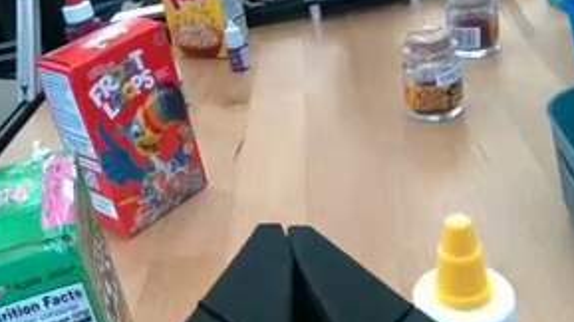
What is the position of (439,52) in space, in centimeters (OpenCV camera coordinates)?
(10.3, -7.4, 44.9)

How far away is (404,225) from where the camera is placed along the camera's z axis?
0.37 metres

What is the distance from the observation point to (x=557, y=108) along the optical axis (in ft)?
1.12

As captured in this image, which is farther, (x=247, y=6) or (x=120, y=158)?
(x=247, y=6)

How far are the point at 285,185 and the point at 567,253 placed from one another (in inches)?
6.83

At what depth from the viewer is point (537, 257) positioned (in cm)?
33.2

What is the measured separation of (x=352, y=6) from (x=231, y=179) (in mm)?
337

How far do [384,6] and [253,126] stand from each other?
0.881 feet

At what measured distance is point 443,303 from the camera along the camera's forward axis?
18.0 cm

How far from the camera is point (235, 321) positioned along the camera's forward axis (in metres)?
0.07

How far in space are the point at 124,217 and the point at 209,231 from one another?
0.180 ft

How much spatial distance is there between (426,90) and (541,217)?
0.14 meters

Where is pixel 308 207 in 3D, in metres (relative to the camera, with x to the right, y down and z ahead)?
(0.013, 0.029, 0.405)

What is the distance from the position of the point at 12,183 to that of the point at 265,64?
16.43 inches

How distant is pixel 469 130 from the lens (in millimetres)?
452

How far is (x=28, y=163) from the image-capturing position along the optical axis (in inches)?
9.67

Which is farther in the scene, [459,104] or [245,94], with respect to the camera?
[245,94]

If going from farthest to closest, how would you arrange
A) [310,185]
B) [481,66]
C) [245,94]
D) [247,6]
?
1. [247,6]
2. [245,94]
3. [481,66]
4. [310,185]

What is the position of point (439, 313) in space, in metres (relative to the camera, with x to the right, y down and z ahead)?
(0.041, 0.041, 0.179)

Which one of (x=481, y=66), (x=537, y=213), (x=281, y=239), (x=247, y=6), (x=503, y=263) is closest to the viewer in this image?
(x=281, y=239)

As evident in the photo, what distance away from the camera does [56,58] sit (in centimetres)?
36.6

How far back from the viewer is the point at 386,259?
35.0 cm

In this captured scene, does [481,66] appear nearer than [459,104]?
No
